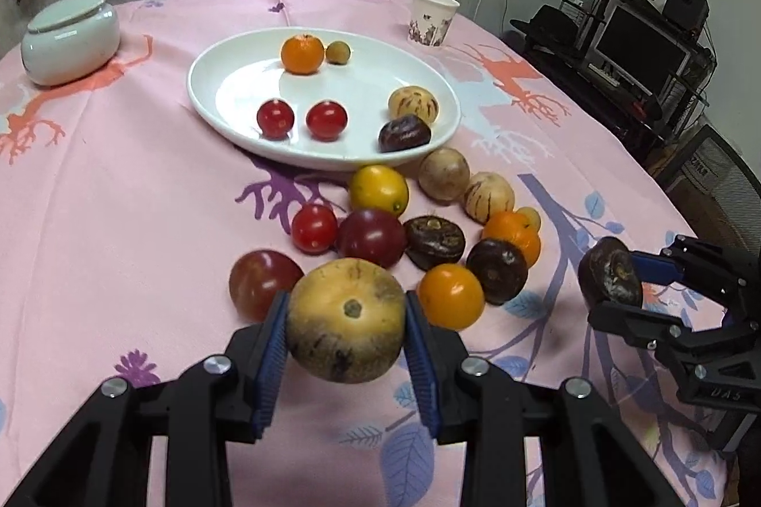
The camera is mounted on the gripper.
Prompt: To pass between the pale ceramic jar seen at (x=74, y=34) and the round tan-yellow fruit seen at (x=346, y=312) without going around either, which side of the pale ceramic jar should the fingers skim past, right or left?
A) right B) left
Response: A

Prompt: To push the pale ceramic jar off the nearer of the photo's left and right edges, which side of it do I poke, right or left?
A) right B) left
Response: A

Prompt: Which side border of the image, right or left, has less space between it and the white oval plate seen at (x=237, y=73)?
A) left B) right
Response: A

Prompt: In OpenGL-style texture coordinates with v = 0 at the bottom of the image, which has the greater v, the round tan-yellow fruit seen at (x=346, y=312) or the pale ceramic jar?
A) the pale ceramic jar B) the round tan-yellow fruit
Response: A

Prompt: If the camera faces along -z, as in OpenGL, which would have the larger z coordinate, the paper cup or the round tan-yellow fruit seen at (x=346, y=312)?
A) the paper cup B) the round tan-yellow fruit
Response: B

